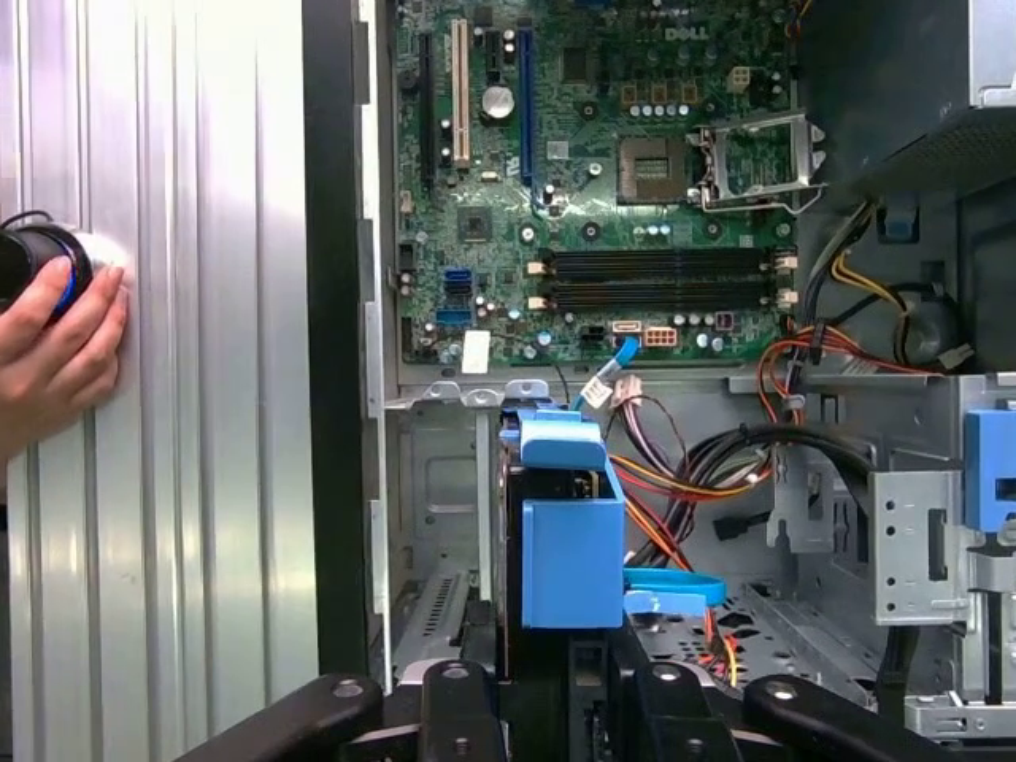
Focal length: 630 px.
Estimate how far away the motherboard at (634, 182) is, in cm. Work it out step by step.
Actual span ~ 24.3 cm
Edge pixels: (399, 182), (792, 182)
Apparent span = 792 - 399 = 393 px
Depth = focal length * actual span / apparent span = 630 * 24.3 / 393 = 39.0 cm
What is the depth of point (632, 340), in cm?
35.0
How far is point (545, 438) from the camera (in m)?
0.125
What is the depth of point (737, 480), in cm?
34.9
